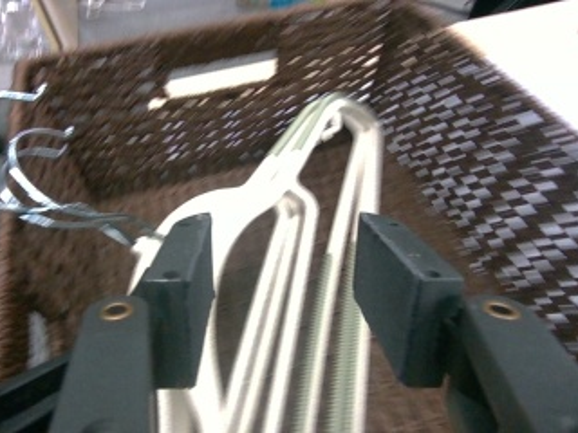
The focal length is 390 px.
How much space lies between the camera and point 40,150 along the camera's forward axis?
0.204 metres

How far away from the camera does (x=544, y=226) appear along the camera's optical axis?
22.8 centimetres

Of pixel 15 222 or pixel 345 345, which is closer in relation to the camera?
pixel 15 222

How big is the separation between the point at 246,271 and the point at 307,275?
4.3 cm

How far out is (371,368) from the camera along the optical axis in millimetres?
241

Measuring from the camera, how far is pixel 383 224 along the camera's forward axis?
96mm

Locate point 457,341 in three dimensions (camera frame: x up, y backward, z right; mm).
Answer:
(-22, -72, 30)

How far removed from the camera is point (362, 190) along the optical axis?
0.318 m

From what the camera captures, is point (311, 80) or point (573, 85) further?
point (573, 85)

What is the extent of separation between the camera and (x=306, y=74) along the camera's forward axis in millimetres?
308

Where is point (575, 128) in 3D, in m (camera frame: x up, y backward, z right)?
(0.042, -0.201, 0.138)

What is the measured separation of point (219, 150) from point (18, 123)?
0.159 metres

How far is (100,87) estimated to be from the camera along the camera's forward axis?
247mm

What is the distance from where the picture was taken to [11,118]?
0.623ft

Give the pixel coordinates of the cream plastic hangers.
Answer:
(297, 271)

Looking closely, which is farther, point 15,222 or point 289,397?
point 289,397

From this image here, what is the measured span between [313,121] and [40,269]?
0.681 ft

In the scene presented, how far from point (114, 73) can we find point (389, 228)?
0.736ft
